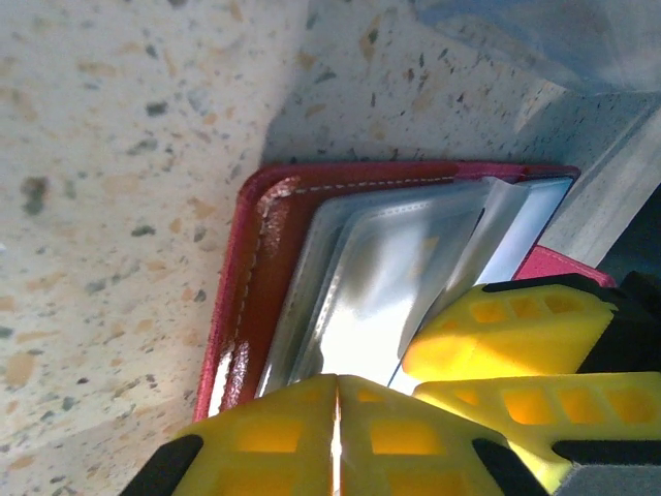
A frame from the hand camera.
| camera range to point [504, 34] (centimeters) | 8 |
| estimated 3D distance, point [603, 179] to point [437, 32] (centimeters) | 23 |
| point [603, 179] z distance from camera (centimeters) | 24 |
